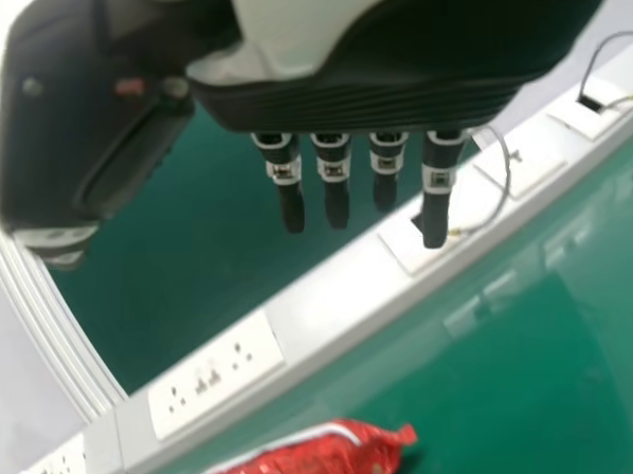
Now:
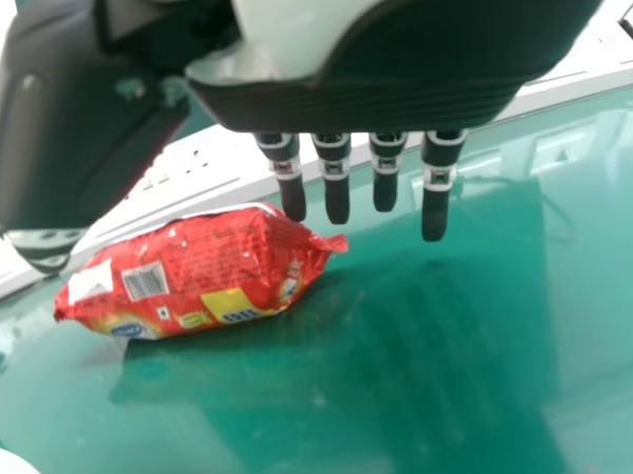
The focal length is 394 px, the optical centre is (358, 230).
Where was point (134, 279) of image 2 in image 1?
out of view
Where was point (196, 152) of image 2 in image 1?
[236, 348]
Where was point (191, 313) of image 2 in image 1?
out of view
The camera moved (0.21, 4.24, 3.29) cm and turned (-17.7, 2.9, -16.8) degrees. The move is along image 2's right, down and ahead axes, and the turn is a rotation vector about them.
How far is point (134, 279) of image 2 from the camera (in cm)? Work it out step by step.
In image 1: out of view, so can't triangulate
Estimated depth ≈ 16.4 cm
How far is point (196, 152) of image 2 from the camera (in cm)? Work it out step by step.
In image 1: (236, 348)
Lens distortion: too large to triangulate
Estimated depth ≈ 45.2 cm
